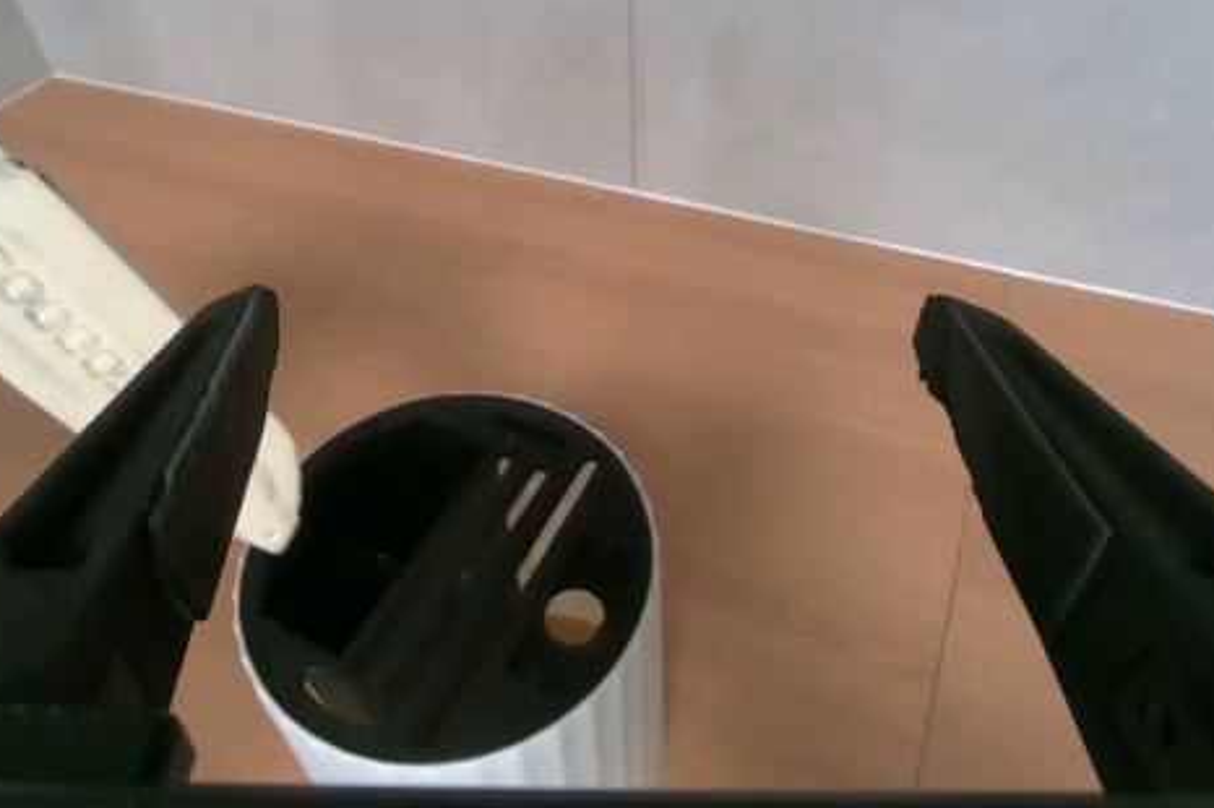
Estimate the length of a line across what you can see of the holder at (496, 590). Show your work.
True size ≈ 14.1 cm
Endpoints: (238, 590), (657, 590)
Size in the image = 657 - 238 = 419 px
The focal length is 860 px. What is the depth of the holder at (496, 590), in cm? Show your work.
Depth = focal length · true size / size in the image = 860 · 14.1 / 419 = 28.9 cm
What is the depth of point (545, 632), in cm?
27.5
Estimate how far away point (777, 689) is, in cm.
44.0
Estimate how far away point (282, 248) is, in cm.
80.1
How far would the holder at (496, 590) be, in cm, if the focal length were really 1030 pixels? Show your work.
Depth = focal length · true size / size in the image = 1030 · 14.1 / 419 = 34.7 cm
